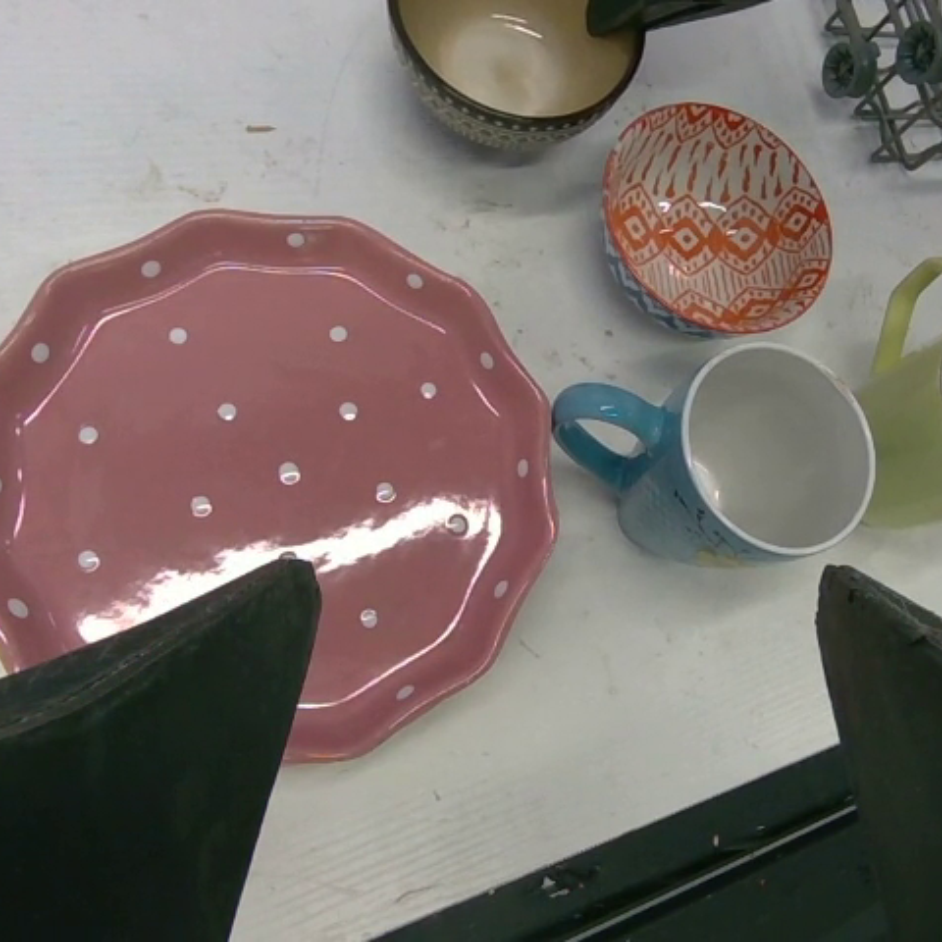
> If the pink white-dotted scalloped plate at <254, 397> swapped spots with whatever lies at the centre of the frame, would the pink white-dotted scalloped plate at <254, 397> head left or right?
right
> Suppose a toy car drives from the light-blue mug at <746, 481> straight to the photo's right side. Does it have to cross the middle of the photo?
no
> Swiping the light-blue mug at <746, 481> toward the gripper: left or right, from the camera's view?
left
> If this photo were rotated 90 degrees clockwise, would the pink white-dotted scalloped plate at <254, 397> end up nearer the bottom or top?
top
